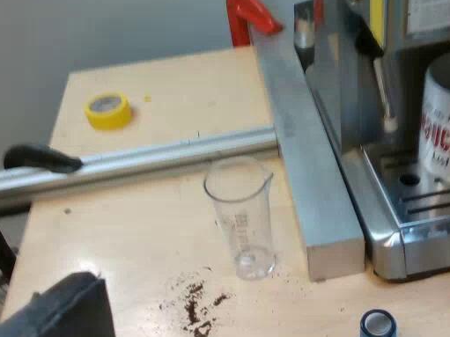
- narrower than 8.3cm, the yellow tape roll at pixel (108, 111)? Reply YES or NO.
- YES.
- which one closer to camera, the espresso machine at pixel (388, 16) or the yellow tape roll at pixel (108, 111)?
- The espresso machine.
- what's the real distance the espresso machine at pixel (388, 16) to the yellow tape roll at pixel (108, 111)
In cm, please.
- Approx. 46.9cm.
